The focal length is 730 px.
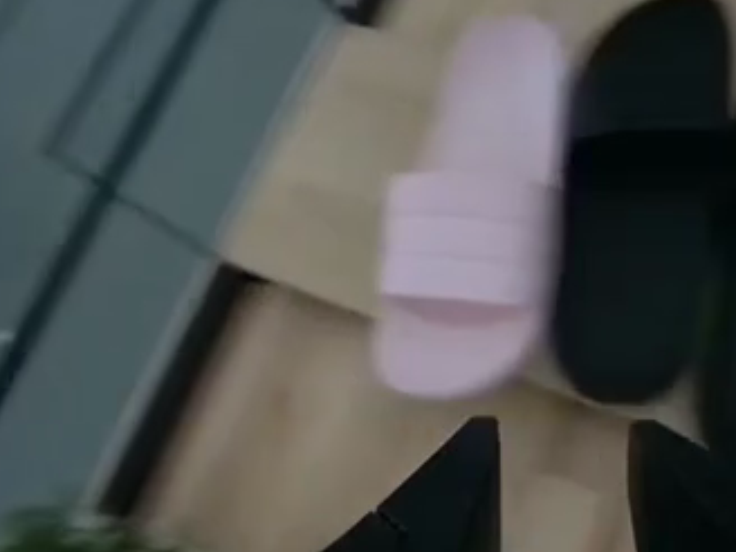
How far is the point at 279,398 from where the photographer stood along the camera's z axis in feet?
1.713

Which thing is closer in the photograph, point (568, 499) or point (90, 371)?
point (568, 499)

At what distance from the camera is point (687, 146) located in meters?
0.395

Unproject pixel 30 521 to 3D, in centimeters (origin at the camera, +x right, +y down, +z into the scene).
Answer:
(-15.8, 11.8, 36.9)

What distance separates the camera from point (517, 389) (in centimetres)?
46.3

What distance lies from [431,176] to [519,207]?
2.11 inches

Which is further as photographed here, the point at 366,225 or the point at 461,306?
the point at 366,225

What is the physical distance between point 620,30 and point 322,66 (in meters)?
0.225

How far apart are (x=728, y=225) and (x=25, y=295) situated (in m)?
1.705

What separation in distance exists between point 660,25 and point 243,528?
16.46 inches

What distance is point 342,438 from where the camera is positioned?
1.623 feet

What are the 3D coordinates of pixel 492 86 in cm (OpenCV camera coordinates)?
(8.0, -12.0, 46.2)

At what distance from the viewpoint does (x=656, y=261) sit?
0.384 m

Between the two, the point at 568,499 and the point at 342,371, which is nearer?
the point at 568,499

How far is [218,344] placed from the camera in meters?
0.554

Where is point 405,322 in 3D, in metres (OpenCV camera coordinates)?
(0.023, 0.027, 0.428)

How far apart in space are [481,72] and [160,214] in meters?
1.426

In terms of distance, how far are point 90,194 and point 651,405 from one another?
1.675m

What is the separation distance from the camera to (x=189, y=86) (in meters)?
1.904

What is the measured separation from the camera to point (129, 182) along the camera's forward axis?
1857 millimetres

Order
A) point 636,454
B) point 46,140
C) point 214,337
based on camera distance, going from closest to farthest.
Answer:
point 636,454, point 214,337, point 46,140

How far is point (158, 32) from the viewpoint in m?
2.007

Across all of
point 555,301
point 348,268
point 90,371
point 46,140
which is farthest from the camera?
point 46,140
